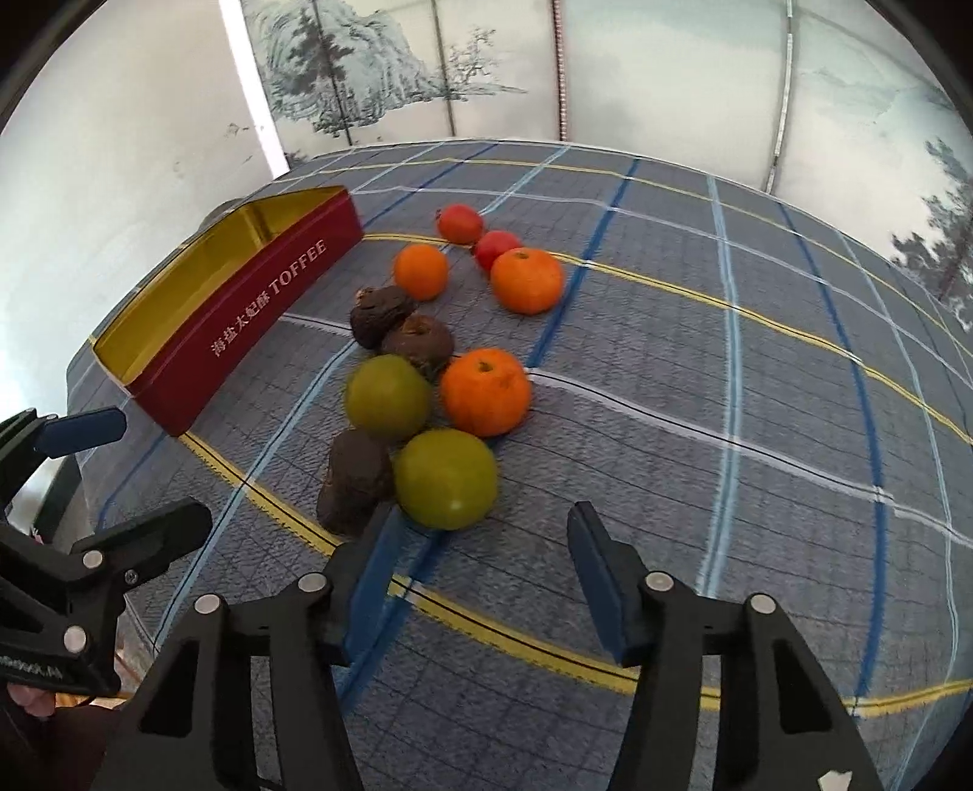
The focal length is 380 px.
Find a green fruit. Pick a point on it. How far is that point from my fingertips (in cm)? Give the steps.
Where the fingertips would meet: at (485, 516), depth ≈ 12.9 cm
Green fruit: at (444, 471), depth ≈ 12.1 cm
Forward = object depth − fingertip depth = 12.1 − 12.9 = -0.8 cm
Right of the fingertips ≈ -1.4 cm
Down from the fingertips ≈ -1.8 cm
Straight-line distance = √(forward² + right² + down²) = √((-0.8)² + (-1.4)² + (-1.8)²) = 2.4 cm
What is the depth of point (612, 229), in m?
0.26
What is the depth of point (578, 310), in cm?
20.4
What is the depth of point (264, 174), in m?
1.36
